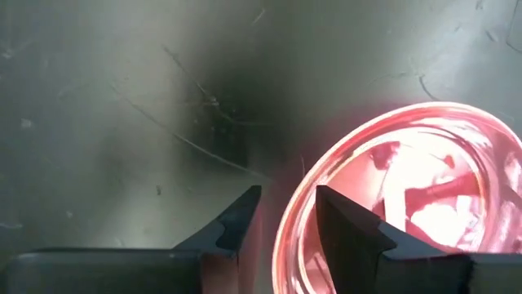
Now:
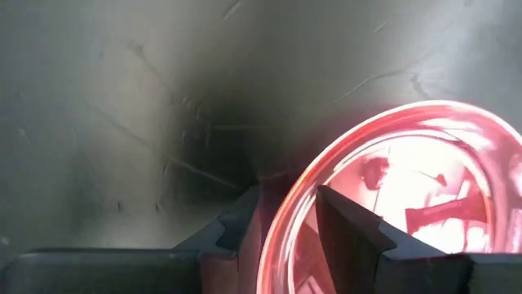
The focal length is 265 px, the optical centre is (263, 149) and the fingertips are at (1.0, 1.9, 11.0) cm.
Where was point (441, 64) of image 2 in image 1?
[447, 67]
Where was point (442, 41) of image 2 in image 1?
[449, 43]
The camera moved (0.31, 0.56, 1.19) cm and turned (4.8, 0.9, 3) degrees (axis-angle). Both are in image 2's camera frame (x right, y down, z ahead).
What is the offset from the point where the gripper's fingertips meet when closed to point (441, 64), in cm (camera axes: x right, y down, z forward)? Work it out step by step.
Same point in image 1: (447, 67)
Lens distortion: small
Without the rotation = (447, 67) rotated by (-4.8, -0.9, -3) degrees = (433, 82)
Disparity in y = 82 - 64 = 18 px
Pixels from centre = 82 - 149 = -67 px
Depth = (focal length · move down - pixels from centre · move ahead) / disparity = (265 · 0.56 - (-67) · 1.19) / 18 = (148.4 - (-79.73)) / 18 = 228.13 / 18 = 12.7 cm
Right of the camera ≈ 8.7 cm
Down from the camera ≈ -4.1 cm
From the fingertips = (right, down, depth) - fingertips = (8.7, -4.1, 12.7) - (1.0, 1.9, 11.0) = (7.7, -6.0, 1.7) cm
Between the fingers? no
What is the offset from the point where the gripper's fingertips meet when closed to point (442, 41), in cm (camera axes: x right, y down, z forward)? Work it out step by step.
Same point in image 1: (449, 43)
Lens distortion: small
Without the rotation = (449, 43) rotated by (-4.8, -0.9, -3) degrees = (432, 60)
Disparity in y = 60 - 41 = 19 px
Pixels from centre = 60 - 149 = -89 px
Depth = (focal length · move down - pixels from centre · move ahead) / disparity = (265 · 0.56 - (-89) · 1.19) / 19 = (148.4 - (-105.91)) / 19 = 254.31 / 19 = 13.4 cm
Right of the camera ≈ 9.2 cm
Down from the camera ≈ -5.6 cm
From the fingertips = (right, down, depth) - fingertips = (9.2, -5.6, 13.4) - (1.0, 1.9, 11.0) = (8.2, -7.5, 2.4) cm
Between the fingers? no
